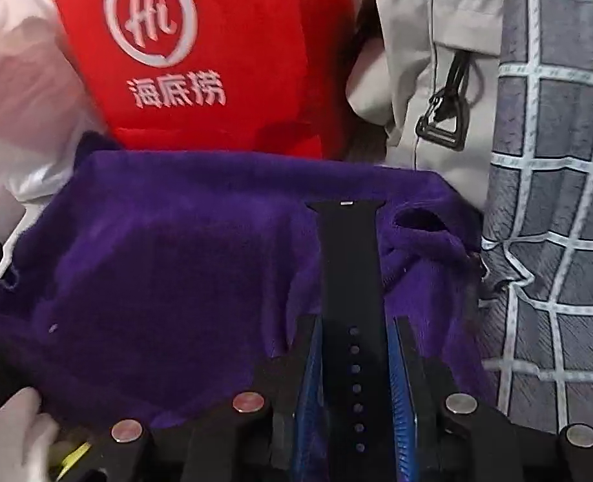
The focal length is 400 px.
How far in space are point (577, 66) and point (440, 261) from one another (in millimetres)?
123

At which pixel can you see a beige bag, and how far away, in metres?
[431,58], 0.220 metres

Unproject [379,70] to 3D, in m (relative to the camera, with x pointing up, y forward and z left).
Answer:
(0.119, 0.255, -0.055)

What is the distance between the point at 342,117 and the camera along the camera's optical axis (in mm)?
311

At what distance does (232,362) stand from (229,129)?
0.172 metres

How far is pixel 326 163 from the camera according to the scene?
0.279m

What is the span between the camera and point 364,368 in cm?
10.3

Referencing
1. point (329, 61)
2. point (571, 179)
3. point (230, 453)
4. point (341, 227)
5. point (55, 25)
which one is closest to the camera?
point (230, 453)

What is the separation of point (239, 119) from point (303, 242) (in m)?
0.104

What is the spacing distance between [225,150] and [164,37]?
4.07 inches

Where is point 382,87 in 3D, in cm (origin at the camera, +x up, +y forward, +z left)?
(10.6, 25.6, -5.7)

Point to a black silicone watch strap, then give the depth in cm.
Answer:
[352,368], 10.4 cm

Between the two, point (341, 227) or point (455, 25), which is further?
point (455, 25)

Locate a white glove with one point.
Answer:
(11,446)

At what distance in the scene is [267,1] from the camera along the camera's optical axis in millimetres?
211

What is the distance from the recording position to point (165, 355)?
0.775 feet

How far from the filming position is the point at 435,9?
19.7 cm

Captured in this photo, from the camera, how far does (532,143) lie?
0.151 meters

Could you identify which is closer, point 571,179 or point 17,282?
point 571,179

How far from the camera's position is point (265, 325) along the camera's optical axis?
0.237 m
